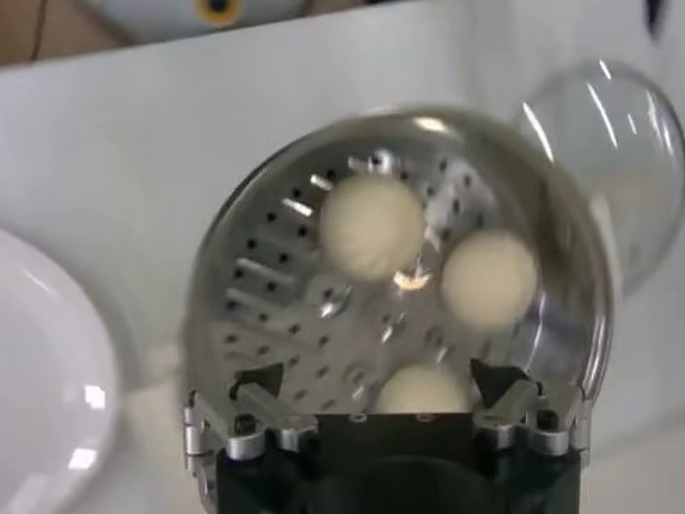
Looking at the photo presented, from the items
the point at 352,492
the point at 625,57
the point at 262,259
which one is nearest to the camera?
the point at 352,492

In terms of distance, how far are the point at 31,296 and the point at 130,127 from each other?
0.18 m

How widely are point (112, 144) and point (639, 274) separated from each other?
63.0 cm

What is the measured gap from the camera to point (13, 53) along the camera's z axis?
1000 mm

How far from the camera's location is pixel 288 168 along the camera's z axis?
32.3cm

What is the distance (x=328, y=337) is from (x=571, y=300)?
19.1 centimetres

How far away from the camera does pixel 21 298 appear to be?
1.373 feet

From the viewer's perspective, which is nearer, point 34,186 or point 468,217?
point 468,217

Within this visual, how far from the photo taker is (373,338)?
35.8 cm

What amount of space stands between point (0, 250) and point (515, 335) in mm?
450

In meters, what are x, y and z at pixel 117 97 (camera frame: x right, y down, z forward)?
(-0.205, -0.146, 0.427)

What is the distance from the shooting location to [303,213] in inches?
13.05

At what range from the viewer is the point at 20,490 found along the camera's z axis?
1.442 ft

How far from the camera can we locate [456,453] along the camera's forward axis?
14.3 cm

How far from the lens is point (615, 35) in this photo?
53.9 cm

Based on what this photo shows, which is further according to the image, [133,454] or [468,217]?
[133,454]

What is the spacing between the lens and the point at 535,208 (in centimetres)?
35.1

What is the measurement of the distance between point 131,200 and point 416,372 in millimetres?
306

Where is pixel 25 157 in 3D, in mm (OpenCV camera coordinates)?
(-280, -88, 415)

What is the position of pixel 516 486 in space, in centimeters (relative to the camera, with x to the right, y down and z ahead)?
(5.1, 6.7, 13.0)

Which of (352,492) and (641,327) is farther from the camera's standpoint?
(641,327)

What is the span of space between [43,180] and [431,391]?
385 millimetres

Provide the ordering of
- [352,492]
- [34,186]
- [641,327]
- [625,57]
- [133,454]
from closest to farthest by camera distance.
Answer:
[352,492] → [34,186] → [133,454] → [625,57] → [641,327]
